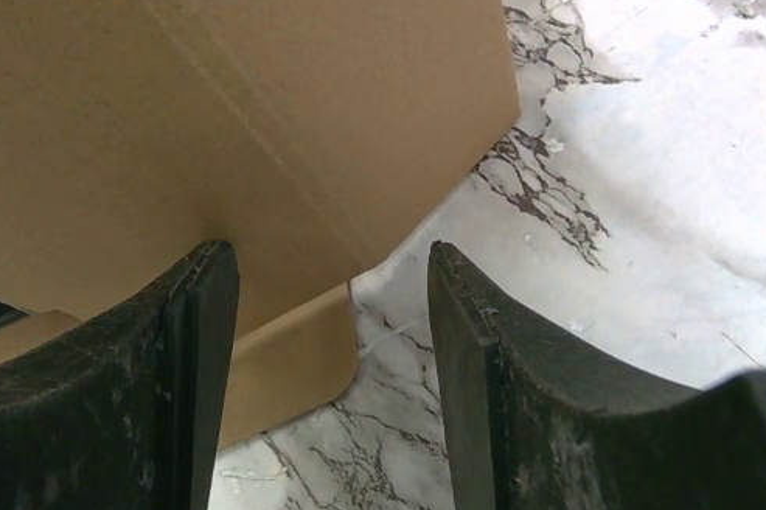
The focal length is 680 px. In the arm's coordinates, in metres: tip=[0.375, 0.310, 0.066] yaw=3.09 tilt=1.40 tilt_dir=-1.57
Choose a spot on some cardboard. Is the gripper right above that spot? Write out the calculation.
Cardboard: at (100, 22)
Going straight down, the gripper lands at: (388, 320)
Gap right in the picture: about -0.013 m
Gap up in the picture: about 0.011 m
Picture right, in the arm's axes = (cos(yaw), sin(yaw)) = (cos(3.09), sin(3.09)) = (-0.999, 0.052)
Picture up, in the arm's axes = (-sin(yaw), cos(yaw)) = (-0.052, -0.999)
Move = gap right * picture right + gap up * picture up = -0.013 * (-0.999, 0.052) + 0.011 * (-0.052, -0.999) = (0.012, -0.012) m
Goal = tip + move = (0.375, 0.310) + (0.012, -0.012) = (0.387, 0.298) m
Length of the move = sqrt(0.012^2 + (-0.012)^2) = 0.017 m
Lined up (within 0.02 m)? 0.017 < 0.02, so yes
